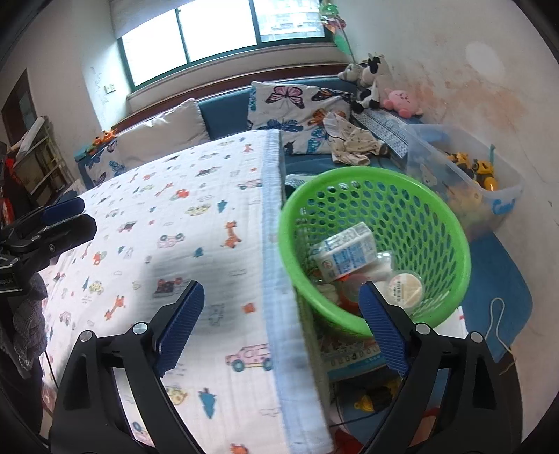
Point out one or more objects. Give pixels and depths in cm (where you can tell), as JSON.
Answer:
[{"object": "green perforated basket", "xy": [437, 210], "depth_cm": 27.9}, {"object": "clear toy bin", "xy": [489, 182]}, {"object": "round lidded cup", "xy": [404, 285], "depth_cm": 28.9}]

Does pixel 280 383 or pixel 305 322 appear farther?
pixel 305 322

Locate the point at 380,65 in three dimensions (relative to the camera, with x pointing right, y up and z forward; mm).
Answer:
(543, 877, 846)

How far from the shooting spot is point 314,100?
3.470 feet

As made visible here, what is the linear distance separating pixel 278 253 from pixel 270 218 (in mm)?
66

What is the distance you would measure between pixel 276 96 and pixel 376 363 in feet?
4.070

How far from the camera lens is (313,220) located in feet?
1.171

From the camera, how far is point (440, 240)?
27.2 centimetres

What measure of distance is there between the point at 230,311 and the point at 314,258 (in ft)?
0.578

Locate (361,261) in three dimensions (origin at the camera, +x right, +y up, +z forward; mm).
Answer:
(141, -63, 356)

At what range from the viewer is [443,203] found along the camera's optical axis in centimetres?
27.1

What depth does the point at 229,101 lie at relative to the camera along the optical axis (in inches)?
44.13

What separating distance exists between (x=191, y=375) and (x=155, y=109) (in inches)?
71.86

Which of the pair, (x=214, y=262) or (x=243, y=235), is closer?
(x=214, y=262)

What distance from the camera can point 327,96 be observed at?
1.060 metres

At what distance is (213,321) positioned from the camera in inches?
8.24

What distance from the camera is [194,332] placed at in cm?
20.0

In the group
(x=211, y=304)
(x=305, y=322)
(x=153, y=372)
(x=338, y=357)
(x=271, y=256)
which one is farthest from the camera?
(x=338, y=357)
